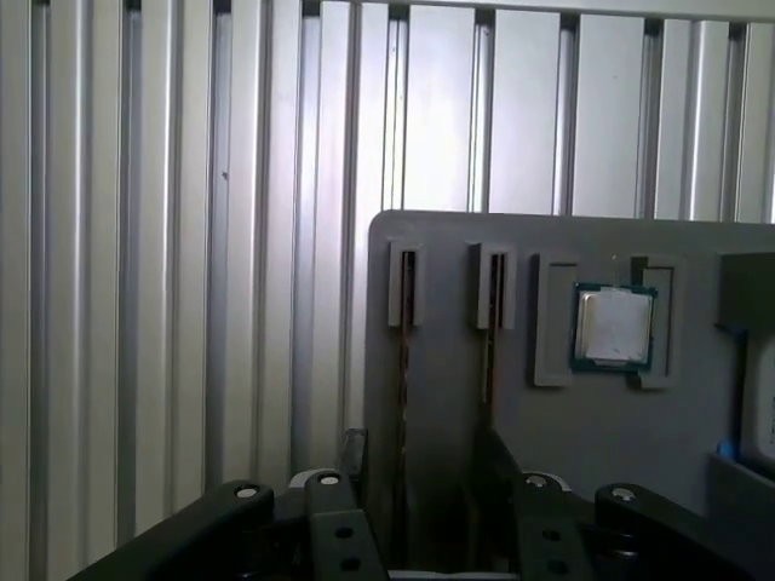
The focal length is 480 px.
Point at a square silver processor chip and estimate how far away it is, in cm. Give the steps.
Pixel: (614, 315)
Endpoints: (611, 365), (616, 288)
Size in the image = sqrt((616 - 611)**2 + (365 - 288)**2) = 77 px
Actual size ~ 3.3 cm
Distance = focal length * actual size / size in the image = 480 * 3.3 / 77 = 20.6 cm
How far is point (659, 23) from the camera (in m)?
0.219
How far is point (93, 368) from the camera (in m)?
0.218
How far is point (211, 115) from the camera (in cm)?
21.6
